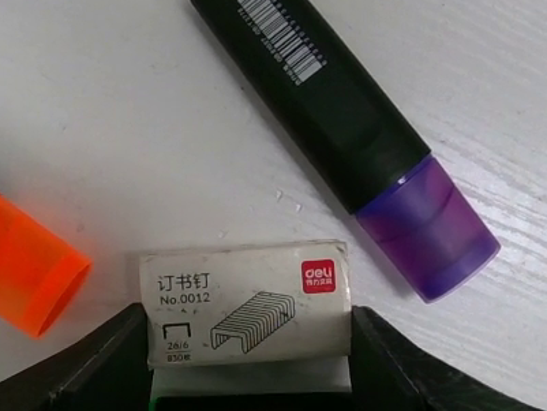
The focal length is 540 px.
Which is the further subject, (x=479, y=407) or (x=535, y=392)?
(x=535, y=392)

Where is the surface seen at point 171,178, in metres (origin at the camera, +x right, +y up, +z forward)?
(-0.029, 0.007, 0.152)

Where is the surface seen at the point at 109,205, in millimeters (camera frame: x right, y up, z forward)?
(-46, 0, 151)

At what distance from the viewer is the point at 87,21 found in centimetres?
15.3

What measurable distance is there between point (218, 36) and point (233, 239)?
0.055 meters

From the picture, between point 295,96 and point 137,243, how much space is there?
0.060m

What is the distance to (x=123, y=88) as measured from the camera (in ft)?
0.500

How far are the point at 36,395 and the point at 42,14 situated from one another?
0.112 meters

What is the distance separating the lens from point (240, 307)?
5.50 inches

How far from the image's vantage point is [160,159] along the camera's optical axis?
0.152 metres

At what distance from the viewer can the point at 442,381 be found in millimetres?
87

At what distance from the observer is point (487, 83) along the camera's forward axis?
0.513 feet

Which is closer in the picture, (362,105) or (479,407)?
(479,407)

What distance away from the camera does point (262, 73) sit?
143mm

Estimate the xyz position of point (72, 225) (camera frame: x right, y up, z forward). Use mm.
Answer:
(-57, -6, 150)

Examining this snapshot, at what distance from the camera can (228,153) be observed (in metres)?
0.153

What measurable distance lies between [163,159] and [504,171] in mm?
98

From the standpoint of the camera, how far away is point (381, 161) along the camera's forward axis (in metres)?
0.138

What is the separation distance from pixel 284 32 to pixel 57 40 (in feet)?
0.209

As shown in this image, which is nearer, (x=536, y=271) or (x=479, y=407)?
(x=479, y=407)
